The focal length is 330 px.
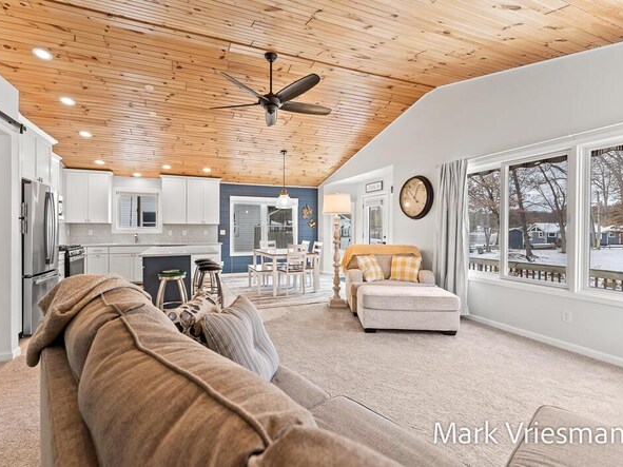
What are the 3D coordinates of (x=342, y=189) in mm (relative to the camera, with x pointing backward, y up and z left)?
(-8184, 1094, -748)

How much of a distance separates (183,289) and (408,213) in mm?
3507

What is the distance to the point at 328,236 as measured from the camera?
851 cm

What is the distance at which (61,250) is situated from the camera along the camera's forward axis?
4735 mm

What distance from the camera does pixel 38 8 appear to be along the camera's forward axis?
108 inches

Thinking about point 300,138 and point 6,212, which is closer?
point 6,212

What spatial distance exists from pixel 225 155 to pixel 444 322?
478cm

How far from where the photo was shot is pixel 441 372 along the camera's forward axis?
2724mm

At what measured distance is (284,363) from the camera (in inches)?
114

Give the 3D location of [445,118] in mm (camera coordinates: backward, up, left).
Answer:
(-4579, 1580, -1837)

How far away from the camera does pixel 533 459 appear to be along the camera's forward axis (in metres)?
1.06

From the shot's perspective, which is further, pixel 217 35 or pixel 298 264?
pixel 298 264

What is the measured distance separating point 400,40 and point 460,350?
3.03 metres

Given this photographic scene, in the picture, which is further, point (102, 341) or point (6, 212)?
point (6, 212)

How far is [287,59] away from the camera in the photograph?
11.8ft

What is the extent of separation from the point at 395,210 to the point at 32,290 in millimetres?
5011

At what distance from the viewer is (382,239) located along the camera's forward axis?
7.16 m

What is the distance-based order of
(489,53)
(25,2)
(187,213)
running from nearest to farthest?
(25,2), (489,53), (187,213)

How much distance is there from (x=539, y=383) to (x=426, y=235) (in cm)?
270

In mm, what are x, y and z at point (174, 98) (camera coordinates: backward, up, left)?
(-4336, 1779, 1810)

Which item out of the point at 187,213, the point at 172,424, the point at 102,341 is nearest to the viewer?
the point at 172,424

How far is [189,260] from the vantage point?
4.74 metres

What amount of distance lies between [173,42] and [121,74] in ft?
2.99
